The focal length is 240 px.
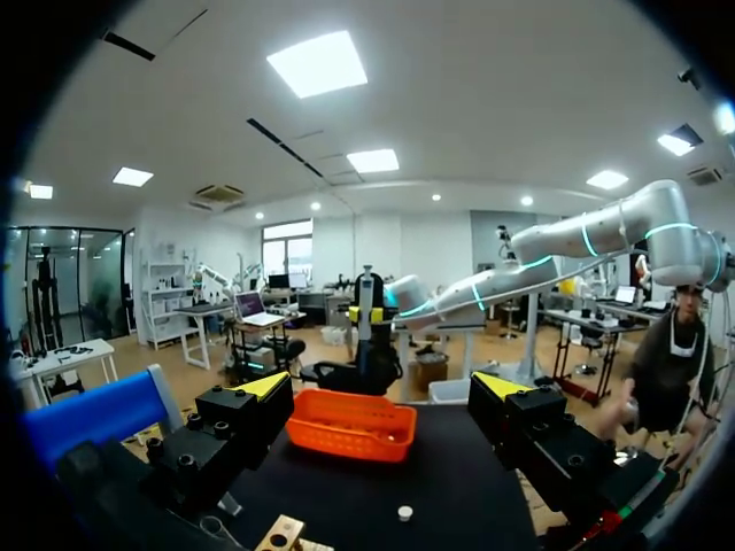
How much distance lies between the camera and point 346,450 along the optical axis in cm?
42.4

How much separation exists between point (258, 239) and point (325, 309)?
8.745ft

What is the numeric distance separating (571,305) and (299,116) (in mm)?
5609

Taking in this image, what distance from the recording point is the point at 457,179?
3458 millimetres

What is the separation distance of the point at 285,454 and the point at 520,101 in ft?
8.774

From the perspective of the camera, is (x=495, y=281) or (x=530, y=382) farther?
(x=530, y=382)

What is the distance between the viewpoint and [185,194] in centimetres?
287.2

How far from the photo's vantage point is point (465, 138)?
7.443ft

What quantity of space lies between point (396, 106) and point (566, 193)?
11.529ft

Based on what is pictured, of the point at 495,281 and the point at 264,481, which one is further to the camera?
the point at 495,281

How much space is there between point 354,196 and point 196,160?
280.6cm

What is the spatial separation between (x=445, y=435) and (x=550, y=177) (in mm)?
4026

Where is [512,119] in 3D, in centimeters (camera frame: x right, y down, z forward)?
(131.5, -166.0, 172.5)

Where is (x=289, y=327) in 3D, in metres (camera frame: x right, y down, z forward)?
(-1.846, 0.832, 4.734)

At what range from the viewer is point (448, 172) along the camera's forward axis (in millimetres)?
3310

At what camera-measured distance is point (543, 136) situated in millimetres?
1848

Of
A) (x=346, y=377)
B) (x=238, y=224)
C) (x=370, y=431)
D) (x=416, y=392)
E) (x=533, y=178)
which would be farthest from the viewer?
(x=238, y=224)

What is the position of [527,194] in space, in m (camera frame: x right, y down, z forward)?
(2.708, -1.702, 3.649)

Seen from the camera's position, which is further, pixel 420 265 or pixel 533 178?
pixel 420 265

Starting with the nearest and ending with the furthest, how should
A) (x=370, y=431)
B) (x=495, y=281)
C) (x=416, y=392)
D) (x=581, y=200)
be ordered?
(x=370, y=431) → (x=495, y=281) → (x=416, y=392) → (x=581, y=200)

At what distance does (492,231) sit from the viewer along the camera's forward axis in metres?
5.009

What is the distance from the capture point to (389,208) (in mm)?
5065

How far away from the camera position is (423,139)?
236.8cm
